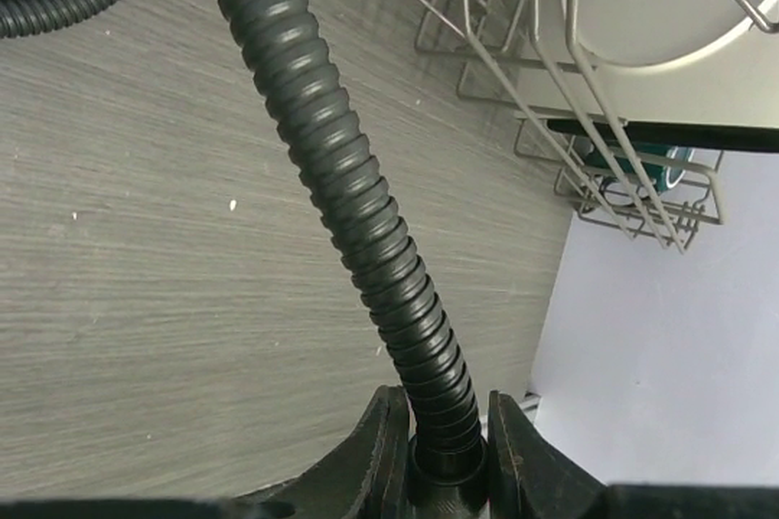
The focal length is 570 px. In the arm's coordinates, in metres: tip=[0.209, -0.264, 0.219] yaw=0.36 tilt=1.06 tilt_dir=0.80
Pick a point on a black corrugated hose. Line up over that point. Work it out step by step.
Black corrugated hose: at (362, 199)
Going straight down, the gripper lands at: (55, 255)
Gap right in the picture ≈ -0.030 m (as if seen from straight overhead; perspective puts the point's pixel right of the landing spot)
Gap up in the picture ≈ 0.062 m
Picture right, in the arm's axes = (cos(yaw), sin(yaw)) = (cos(0.36), sin(0.36)) = (0.936, 0.352)
Picture up, in the arm's axes = (-sin(yaw), cos(yaw)) = (-0.352, 0.936)
Move = gap right × picture right + gap up × picture up = -0.030 × (0.936, 0.352) + 0.062 × (-0.352, 0.936) = (-0.050, 0.047) m
New position = tip + move = (0.209, -0.264) + (-0.050, 0.047) = (0.159, -0.217) m
Length of the move = √((-0.050)² + 0.047²) = 0.069 m
Lined up before the move (within 0.02 m)? 0.069 ≥ 0.02, so no
